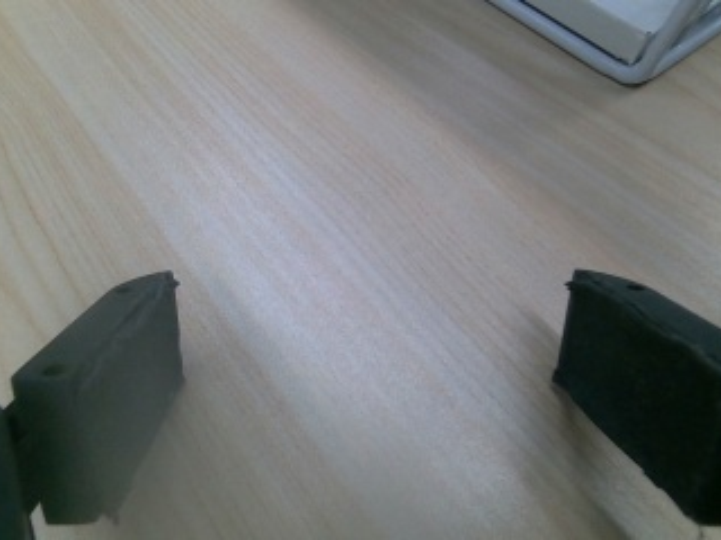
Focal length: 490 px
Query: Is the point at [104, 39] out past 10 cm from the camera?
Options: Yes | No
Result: Yes
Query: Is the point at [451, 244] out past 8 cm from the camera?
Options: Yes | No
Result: Yes
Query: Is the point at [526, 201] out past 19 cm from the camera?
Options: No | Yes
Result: No
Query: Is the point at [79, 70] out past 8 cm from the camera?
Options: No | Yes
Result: Yes
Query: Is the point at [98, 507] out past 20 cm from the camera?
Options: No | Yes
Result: No
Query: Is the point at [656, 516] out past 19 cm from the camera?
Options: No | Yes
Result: No
